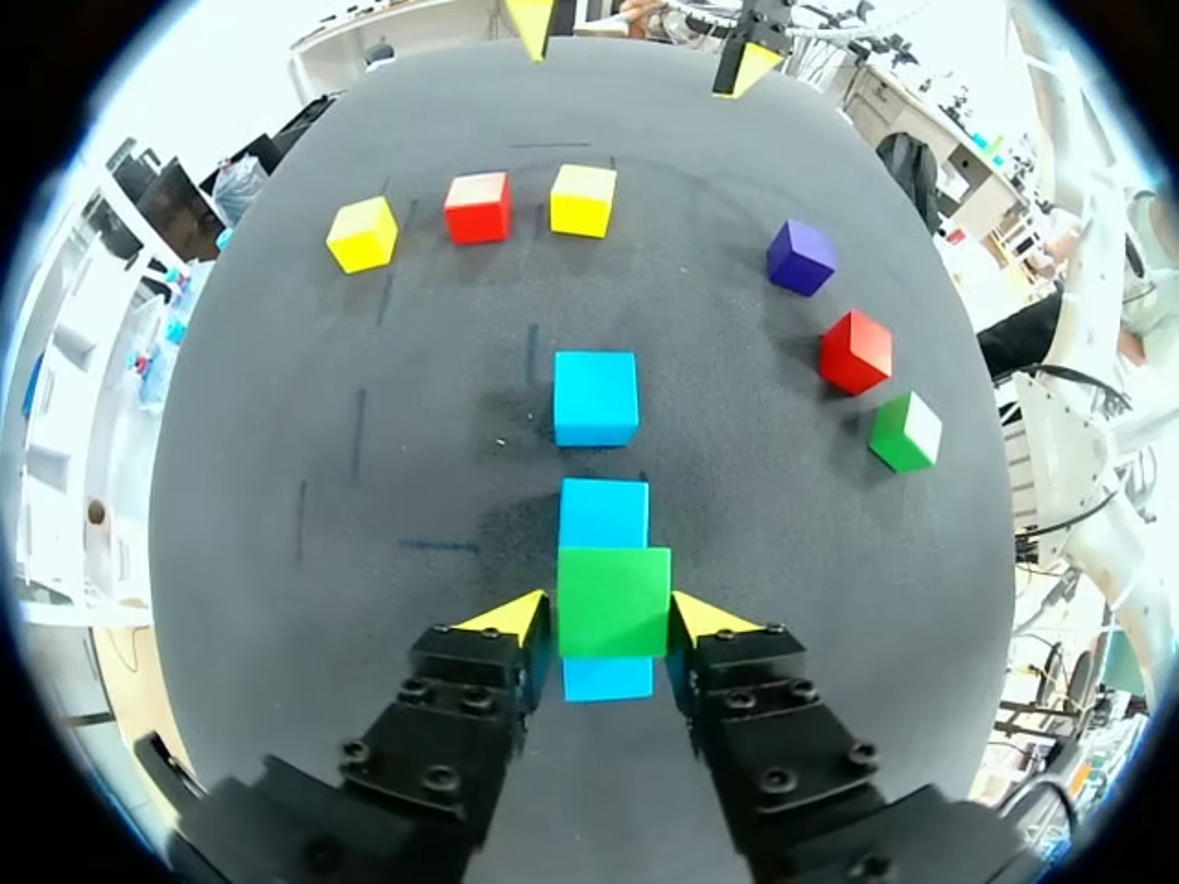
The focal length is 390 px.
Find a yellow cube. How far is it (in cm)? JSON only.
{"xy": [361, 238], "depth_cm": 15.5}
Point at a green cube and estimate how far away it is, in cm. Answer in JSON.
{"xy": [612, 590], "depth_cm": 9.3}
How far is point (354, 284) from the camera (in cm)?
17.5
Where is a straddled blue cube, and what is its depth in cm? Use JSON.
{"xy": [595, 385], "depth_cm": 13.9}
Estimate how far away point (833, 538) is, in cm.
16.5
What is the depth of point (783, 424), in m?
0.18
